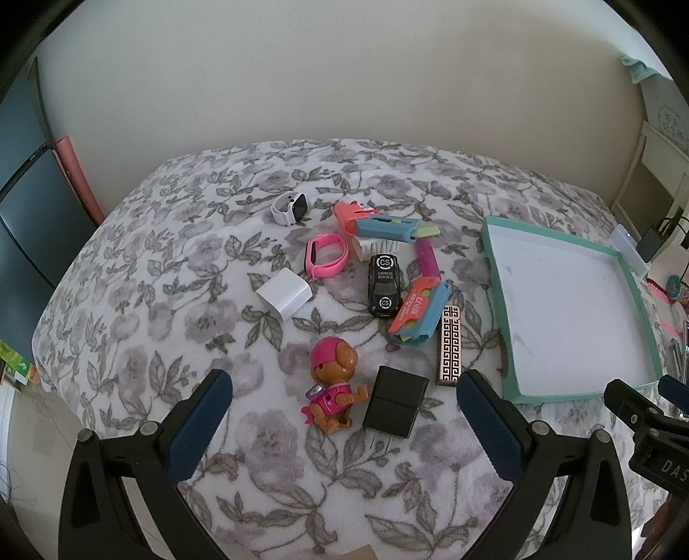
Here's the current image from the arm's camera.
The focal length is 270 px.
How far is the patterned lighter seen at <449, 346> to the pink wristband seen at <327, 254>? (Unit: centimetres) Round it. 18 cm.
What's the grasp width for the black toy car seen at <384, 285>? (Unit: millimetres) 33 mm.
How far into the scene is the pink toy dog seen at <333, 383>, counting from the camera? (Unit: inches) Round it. 8 in.
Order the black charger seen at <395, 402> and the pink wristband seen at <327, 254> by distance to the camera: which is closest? The black charger.
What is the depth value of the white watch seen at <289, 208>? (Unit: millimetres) 336 mm.
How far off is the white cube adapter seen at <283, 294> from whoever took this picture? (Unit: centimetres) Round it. 26 cm.
